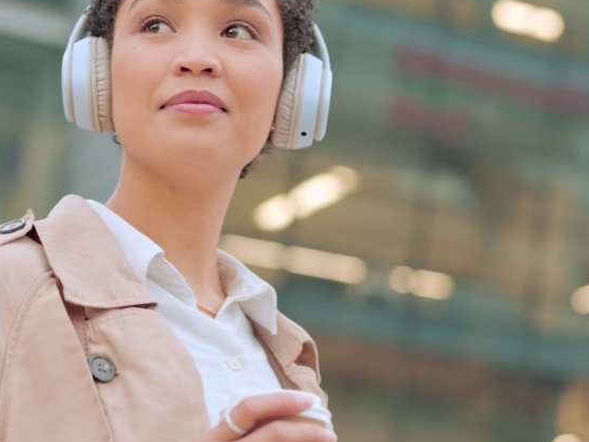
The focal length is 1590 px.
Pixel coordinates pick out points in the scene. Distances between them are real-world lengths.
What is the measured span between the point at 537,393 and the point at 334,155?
3.99m

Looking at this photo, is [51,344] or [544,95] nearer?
[51,344]

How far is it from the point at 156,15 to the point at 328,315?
52.7 ft

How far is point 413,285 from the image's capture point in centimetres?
1874

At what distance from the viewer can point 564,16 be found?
20.7 metres

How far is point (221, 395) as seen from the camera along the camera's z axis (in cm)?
182

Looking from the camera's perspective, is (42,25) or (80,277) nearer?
(80,277)

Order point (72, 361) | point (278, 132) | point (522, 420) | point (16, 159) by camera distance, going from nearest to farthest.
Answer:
point (72, 361) → point (278, 132) → point (16, 159) → point (522, 420)

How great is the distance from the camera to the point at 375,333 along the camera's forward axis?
1833 cm

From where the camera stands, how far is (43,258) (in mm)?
1783

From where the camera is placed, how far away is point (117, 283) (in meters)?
1.77

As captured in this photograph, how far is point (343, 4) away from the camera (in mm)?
18681

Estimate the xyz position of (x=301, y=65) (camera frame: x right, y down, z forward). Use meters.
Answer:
(0.01, -0.20, 2.04)

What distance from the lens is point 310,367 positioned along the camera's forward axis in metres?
2.12

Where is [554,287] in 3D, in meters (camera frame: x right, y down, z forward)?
(3.21, 0.82, 19.92)

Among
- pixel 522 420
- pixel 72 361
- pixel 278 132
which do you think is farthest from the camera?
pixel 522 420

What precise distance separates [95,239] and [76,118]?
0.24 metres

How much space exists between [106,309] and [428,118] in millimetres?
17684

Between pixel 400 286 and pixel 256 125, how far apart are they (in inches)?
660

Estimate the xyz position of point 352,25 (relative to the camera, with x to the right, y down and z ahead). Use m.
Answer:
(0.67, -2.29, 18.67)

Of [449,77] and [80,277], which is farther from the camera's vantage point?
[449,77]

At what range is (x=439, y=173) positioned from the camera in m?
19.3

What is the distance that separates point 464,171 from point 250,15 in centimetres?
1770
